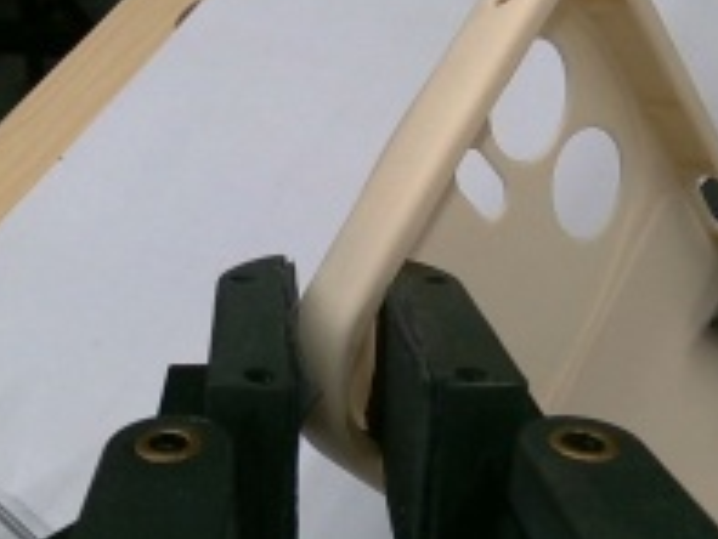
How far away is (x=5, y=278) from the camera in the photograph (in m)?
0.38

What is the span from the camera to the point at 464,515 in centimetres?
8.4

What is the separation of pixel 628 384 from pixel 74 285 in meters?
0.28

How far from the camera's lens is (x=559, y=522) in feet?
0.22

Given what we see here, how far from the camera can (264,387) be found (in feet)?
0.27

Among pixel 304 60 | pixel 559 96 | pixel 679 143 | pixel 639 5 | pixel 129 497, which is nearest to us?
pixel 129 497

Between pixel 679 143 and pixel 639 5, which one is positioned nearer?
pixel 639 5

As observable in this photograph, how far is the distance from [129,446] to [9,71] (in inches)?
71.78

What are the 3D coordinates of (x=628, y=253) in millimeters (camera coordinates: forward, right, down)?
(160, 52, -3)

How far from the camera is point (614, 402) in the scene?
164 mm

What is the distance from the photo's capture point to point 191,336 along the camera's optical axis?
0.33m

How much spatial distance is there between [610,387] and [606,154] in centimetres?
19.7

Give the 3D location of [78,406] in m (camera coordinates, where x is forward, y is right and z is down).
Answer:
(0.322, -0.119, 0.058)

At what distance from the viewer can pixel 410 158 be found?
0.11 m

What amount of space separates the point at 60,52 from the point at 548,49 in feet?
2.48

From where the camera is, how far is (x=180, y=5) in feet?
1.73

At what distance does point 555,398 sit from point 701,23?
0.935 ft

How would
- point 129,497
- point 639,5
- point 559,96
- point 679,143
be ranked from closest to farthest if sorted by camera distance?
point 129,497 < point 639,5 < point 679,143 < point 559,96

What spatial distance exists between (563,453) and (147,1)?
0.53 metres

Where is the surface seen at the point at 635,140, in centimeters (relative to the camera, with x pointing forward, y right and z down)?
(15.5, 5.1, -2.4)

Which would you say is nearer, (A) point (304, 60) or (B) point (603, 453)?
(B) point (603, 453)

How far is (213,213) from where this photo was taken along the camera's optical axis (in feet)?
1.22

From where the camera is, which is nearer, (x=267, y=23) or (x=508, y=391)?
(x=508, y=391)
